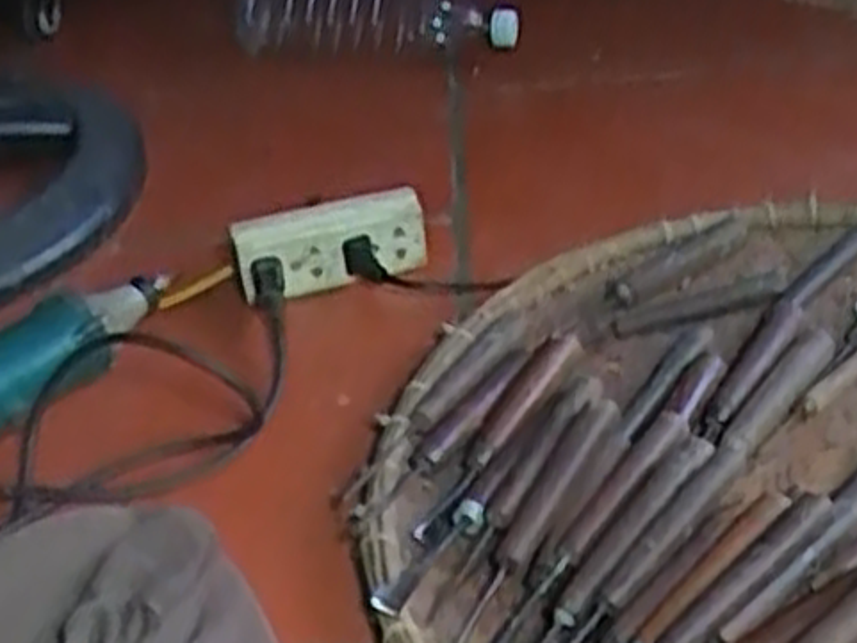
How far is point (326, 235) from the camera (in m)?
0.871
